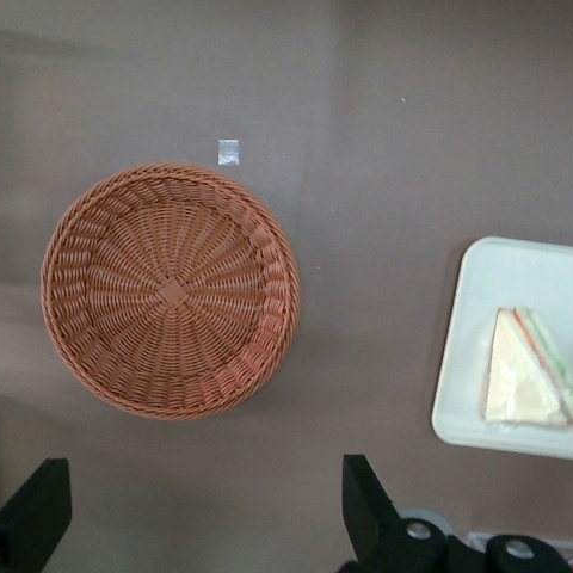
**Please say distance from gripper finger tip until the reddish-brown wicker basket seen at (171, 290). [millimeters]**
413

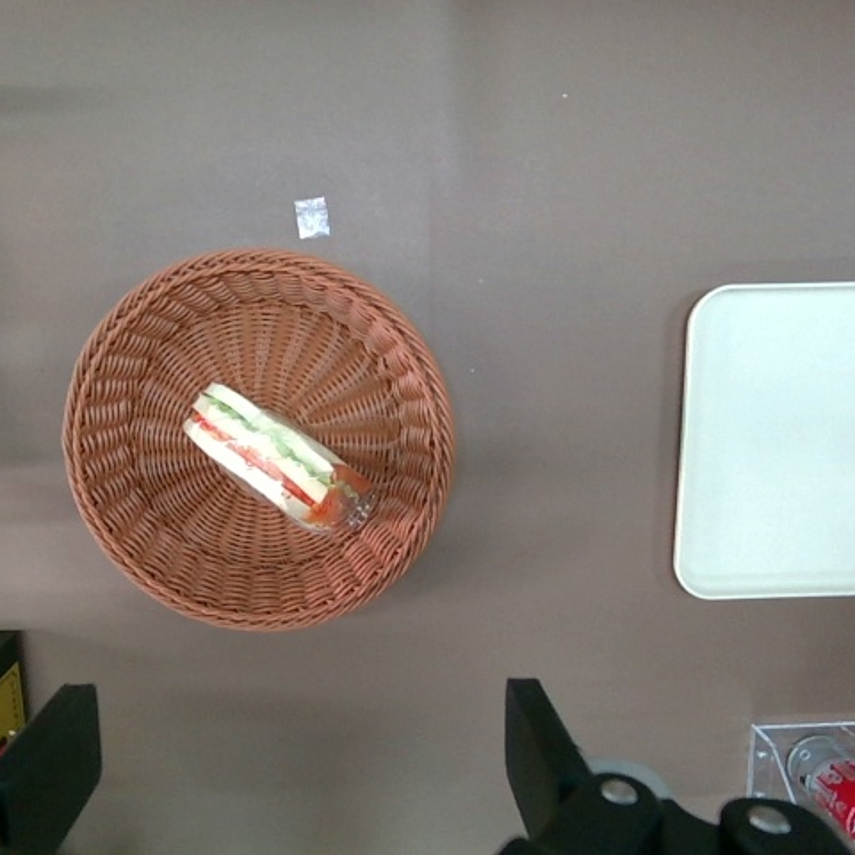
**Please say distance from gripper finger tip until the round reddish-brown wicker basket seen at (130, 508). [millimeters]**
429

